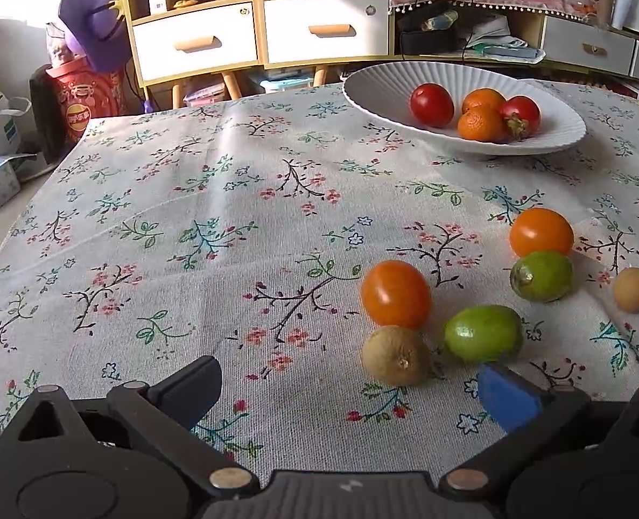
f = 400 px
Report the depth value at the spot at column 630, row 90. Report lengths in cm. ~116.8 centimeters.
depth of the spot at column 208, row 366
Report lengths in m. ~0.129 meters.
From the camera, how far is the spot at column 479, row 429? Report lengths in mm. ~138 millimeters.
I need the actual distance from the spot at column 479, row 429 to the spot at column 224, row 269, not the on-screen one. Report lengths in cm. ~15.2 centimeters.
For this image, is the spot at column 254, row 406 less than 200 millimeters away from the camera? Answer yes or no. Yes.
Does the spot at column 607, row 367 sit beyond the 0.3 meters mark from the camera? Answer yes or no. No.
